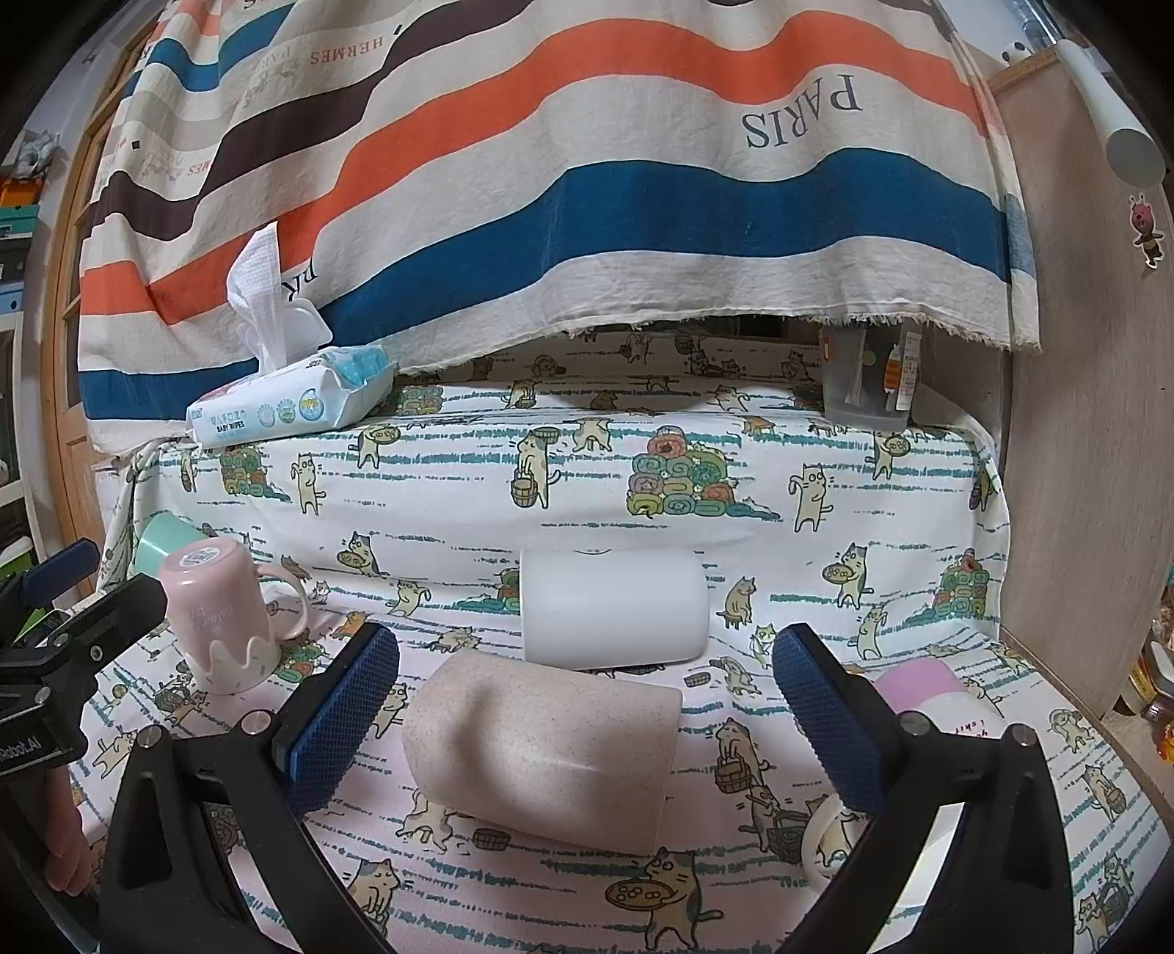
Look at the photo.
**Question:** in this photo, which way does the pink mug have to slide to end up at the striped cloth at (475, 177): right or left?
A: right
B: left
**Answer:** A: right

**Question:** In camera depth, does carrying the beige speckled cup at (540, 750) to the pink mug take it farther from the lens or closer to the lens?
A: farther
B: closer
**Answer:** A: farther

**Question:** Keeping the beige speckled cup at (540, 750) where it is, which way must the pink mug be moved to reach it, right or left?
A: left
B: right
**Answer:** B: right

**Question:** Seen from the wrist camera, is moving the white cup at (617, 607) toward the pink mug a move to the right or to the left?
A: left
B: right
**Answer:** A: left

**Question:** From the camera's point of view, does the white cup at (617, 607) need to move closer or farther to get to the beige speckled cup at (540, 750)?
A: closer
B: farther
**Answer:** A: closer

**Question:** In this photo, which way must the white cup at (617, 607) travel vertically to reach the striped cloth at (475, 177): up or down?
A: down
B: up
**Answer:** B: up

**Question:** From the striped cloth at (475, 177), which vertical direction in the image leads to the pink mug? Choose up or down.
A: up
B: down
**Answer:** B: down

